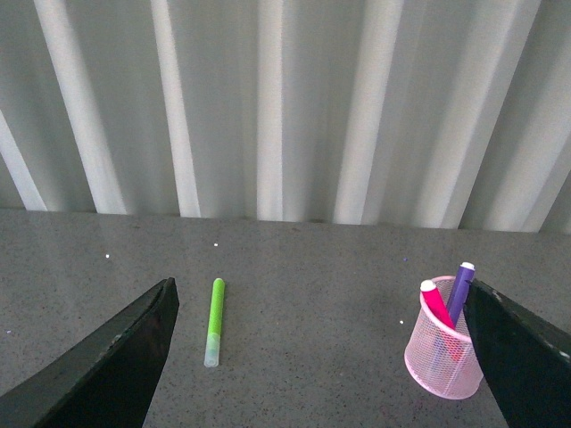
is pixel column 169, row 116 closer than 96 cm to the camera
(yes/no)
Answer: Yes.
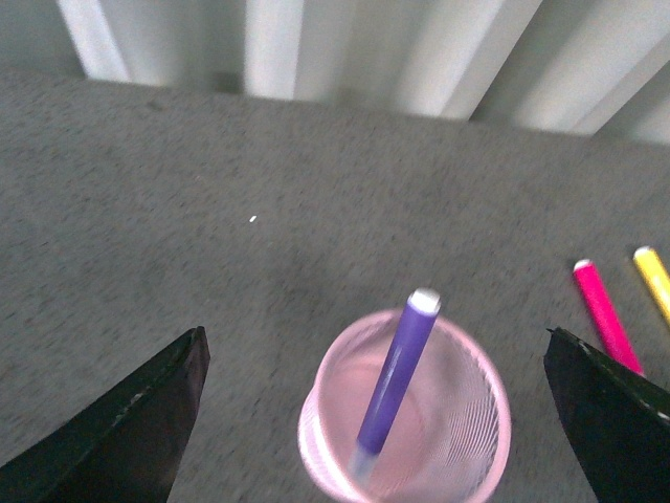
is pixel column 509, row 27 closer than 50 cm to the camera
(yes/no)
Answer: Yes.
